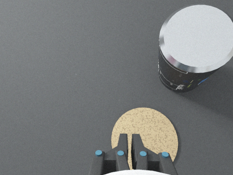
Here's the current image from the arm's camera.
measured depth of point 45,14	14 inches
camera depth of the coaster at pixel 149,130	10 inches
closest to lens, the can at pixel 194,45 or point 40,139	the can at pixel 194,45
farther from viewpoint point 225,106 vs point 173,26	point 225,106
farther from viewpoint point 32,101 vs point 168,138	point 32,101
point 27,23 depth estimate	14 inches
